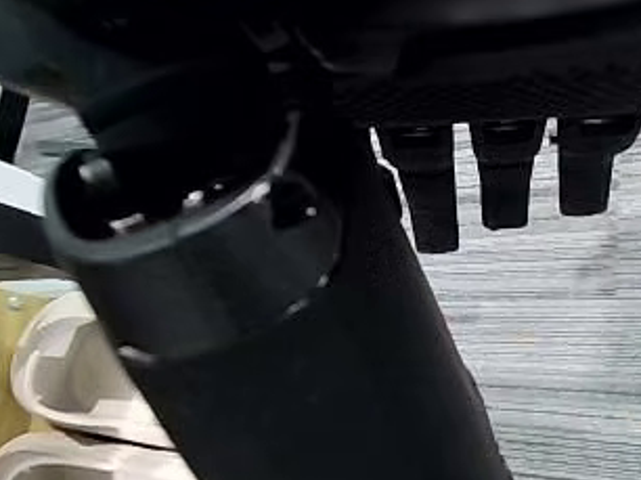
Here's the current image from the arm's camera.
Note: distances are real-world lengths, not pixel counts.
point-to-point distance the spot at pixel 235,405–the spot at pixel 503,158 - 71 mm
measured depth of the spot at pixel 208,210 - 63 mm
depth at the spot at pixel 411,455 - 76 mm
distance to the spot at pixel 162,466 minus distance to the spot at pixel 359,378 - 366 mm
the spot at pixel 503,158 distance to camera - 117 mm
